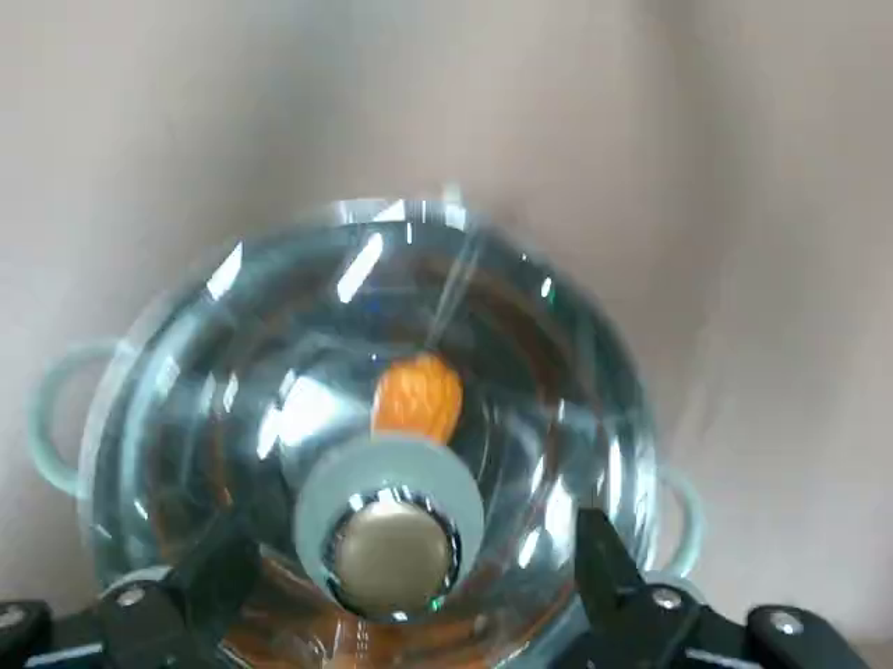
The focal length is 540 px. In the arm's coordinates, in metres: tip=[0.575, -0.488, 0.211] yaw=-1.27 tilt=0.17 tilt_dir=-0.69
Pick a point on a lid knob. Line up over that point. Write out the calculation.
Lid knob: pixel (389, 554)
Going straight down, the gripper lands at: (416, 497)
Gap right in the image ≈ -0.008 m
Gap up in the image ≈ -0.016 m
Image right, in the arm's axes = (cos(yaw), sin(yaw)) = (cos(-1.27), sin(-1.27)) = (0.296, -0.955)
Image up, in the arm's axes = (-sin(yaw), cos(yaw)) = (0.955, 0.296)
Move = gap right × image right + gap up × image up = -0.008 × (0.296, -0.955) + (-0.016) × (0.955, 0.296) = (-0.018, 0.003) m
New position = tip + move = (0.575, -0.488) + (-0.018, 0.003) = (0.557, -0.485) m
Length of the move = √((-0.018)² + 0.003²) = 0.018 m
Lined up before moving (within 0.02 m)? 0.018 < 0.02, so yes
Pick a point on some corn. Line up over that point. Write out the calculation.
Corn: pixel (413, 395)
Going straight down, the gripper lands at: (416, 497)
Gap right in the image ≈ 0.005 m
Gap up in the image ≈ 0.019 m
Image right, in the arm's axes = (cos(yaw), sin(yaw)) = (cos(-1.27), sin(-1.27)) = (0.296, -0.955)
Image up, in the arm's axes = (-sin(yaw), cos(yaw)) = (0.955, 0.296)
Move = gap right × image right + gap up × image up = 0.005 × (0.296, -0.955) + 0.019 × (0.955, 0.296) = (0.020, 0.001) m
New position = tip + move = (0.575, -0.488) + (0.020, 0.001) = (0.595, -0.487) m
Length of the move = √(0.020² + 0.001²) = 0.02002 m
Lined up before moving (within 0.02 m)? 0.02002 ≥ 0.02, so no
